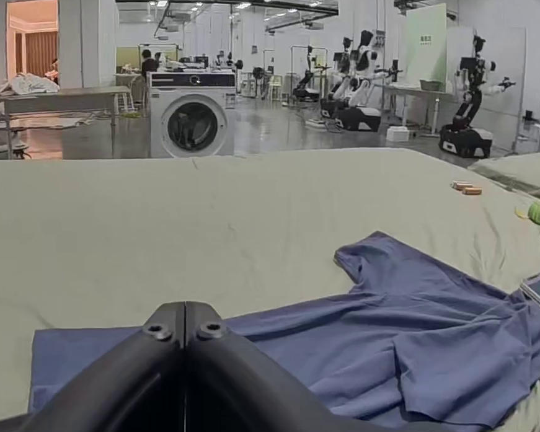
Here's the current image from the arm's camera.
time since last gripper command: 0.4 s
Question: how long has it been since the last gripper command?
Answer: it's been 0.4 seconds since the last gripper command.

Question: Checking: how far is pixel (385,398) from my camera right now? Report lengths in cm. Roughly is fine.
Answer: 34 cm

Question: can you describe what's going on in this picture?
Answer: a dark gripper is reaching over a pale cloth-covered surface with a crumpled blue garment on it. behind that there's a white front-loading machine, some tables and several robots standing around a large bright room. a person with dark hair can be seen further back on the left.

Question: Which has the lower depth value, the point seen at (421,339) or pixel (396,401)?
Answer: Pixel (396,401)

Question: From the camera, how far is pixel (232,126)? Report lengths in cm. Roughly is fine.
Answer: 240 cm

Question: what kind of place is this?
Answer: it looks like a big indoor workshop or robotics lab with a shiny grey floor.

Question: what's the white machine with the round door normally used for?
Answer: washing clothes

